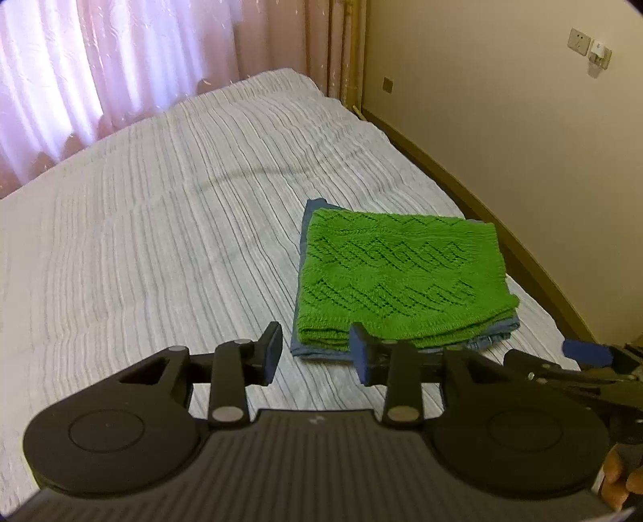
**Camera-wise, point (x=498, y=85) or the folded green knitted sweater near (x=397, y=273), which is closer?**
The folded green knitted sweater near (x=397, y=273).

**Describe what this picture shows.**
A folded green knitted item lies on top of a folded blue-grey cloth on a bed with a white striped cover, with pink curtains and a plain wall behind and a black gripper in the foreground.

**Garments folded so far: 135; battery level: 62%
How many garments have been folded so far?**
So far, 135 garments have been folded.

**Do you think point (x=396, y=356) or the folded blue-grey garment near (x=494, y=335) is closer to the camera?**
Point (x=396, y=356).

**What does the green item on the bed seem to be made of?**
Knitted yarn

